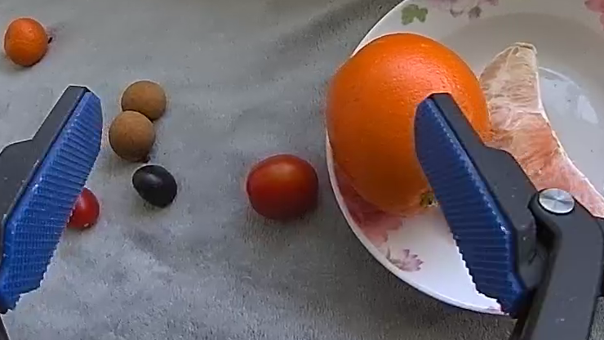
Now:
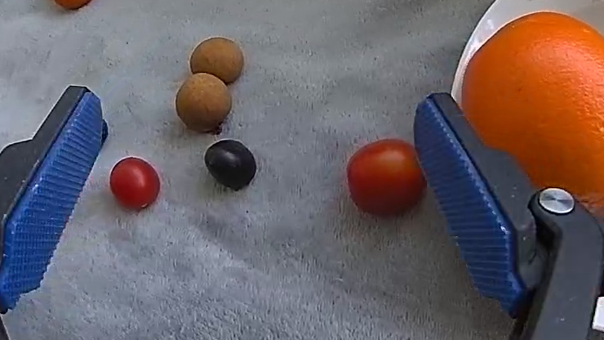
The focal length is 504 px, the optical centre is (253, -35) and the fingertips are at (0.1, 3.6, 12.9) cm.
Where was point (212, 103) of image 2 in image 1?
[136, 135]
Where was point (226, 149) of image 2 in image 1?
[149, 173]
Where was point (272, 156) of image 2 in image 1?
[190, 177]
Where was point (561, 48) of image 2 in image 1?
[396, 62]
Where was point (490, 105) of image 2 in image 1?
[340, 115]
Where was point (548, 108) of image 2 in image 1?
[381, 113]
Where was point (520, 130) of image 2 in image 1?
[357, 134]
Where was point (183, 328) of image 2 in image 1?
[120, 325]
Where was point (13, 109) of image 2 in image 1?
out of view
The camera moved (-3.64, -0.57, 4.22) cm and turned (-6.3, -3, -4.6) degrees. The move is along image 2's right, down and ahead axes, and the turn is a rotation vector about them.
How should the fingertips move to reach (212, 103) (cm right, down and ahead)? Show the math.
In image 1: (136, 135)
Lens distortion: too large to triangulate
Depth by eye ~ 22.6 cm
Right of the camera ~ -1.9 cm
Down from the camera ~ 6.4 cm
From the fingertips = (right, down, depth) - fingertips = (-1.9, 6.4, 22.6) - (0.1, 3.6, 12.9) = (-2.0, 2.8, 9.7) cm
Would the fingertips close on that exact spot? no
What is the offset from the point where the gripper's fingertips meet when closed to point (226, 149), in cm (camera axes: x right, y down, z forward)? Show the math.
In image 1: (149, 173)
Lens distortion: too large to triangulate
Depth by eye ~ 21.0 cm
Right of the camera ~ -1.2 cm
Down from the camera ~ 8.1 cm
From the fingertips = (right, down, depth) - fingertips = (-1.2, 8.1, 21.0) - (0.1, 3.6, 12.9) = (-1.3, 4.5, 8.1) cm
Would the fingertips close on that exact spot? no
